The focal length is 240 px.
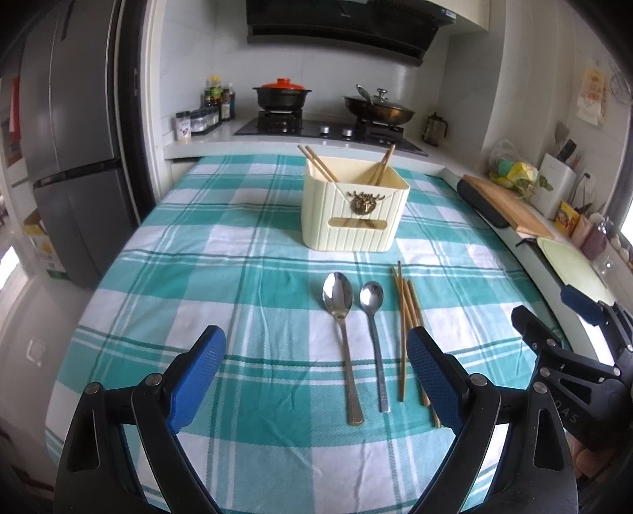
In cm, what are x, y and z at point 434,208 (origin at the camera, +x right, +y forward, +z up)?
(32.8, 60.0, 14.5)

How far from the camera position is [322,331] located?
0.965 feet

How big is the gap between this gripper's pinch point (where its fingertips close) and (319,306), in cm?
19.7

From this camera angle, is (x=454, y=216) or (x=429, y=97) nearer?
(x=454, y=216)

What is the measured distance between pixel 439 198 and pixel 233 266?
2.031 ft

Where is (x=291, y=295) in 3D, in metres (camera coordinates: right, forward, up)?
(-0.032, 0.334, -0.047)

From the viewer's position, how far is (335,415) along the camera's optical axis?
215mm

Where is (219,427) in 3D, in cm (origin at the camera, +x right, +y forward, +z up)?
(-9.4, 18.8, -16.4)

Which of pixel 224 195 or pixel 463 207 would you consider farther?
pixel 463 207

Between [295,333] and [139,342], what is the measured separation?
20.6cm

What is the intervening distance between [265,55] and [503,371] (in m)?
1.489

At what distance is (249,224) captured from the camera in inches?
17.67

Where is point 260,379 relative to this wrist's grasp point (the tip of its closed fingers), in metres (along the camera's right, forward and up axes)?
(-0.058, 0.107, -0.092)

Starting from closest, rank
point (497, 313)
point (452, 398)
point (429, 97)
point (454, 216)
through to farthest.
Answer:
1. point (452, 398)
2. point (497, 313)
3. point (454, 216)
4. point (429, 97)

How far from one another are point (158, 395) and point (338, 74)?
55.30 inches

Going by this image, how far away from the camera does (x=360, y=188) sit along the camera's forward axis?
13.34 inches

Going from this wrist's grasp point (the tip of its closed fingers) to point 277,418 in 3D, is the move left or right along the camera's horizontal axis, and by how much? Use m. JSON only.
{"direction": "left", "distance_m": 0.037}

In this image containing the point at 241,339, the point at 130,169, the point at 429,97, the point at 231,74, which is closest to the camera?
the point at 241,339

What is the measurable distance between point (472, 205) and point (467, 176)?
117 mm

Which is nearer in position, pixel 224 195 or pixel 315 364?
pixel 315 364

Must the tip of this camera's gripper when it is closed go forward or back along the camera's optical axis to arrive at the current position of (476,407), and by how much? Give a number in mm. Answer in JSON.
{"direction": "back", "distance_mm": 76}

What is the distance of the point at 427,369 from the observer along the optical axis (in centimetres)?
8.6

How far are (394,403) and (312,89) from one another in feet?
4.442

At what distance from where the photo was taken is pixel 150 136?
0.591m

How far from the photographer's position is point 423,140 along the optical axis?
46.05 inches

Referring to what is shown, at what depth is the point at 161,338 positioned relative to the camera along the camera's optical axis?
0.826 ft

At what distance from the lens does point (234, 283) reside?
1.107ft
